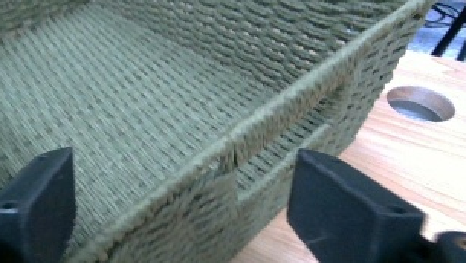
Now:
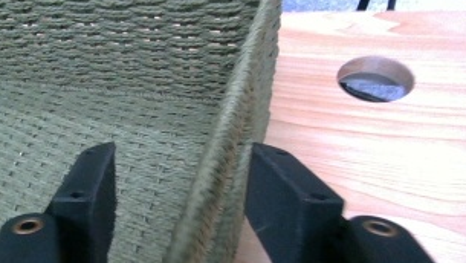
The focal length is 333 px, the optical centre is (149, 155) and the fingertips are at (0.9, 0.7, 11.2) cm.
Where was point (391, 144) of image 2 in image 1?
[422, 151]
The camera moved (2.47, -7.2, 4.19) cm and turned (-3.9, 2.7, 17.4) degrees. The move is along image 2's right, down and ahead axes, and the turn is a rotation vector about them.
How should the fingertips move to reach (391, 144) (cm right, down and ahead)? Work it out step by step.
Match in image 1: (422, 151)
Lens distortion: small
Corrected for the turn = (422, 151) rotated by (3.9, -2.7, -17.4) degrees = (383, 52)
Shift in y = 52 - 144 = -92 px
Pixels from centre = 52 - 155 = -103 px
Depth = (focal length · move down - pixels from centre · move ahead) / shift = (333 · (-7.2) - (-103) · 4.19) / (-92) = (-2397.6 - (-431.57)) / (-92) = -1966.03 / (-92) = 21.4 cm
Right of the camera ≈ 15.8 cm
Down from the camera ≈ -0.7 cm
Offset = (right, down, depth) - fingertips = (15.8, -0.7, 21.4) - (0.9, 0.7, 11.2) = (14.9, -1.4, 10.2) cm
Between the fingers? no
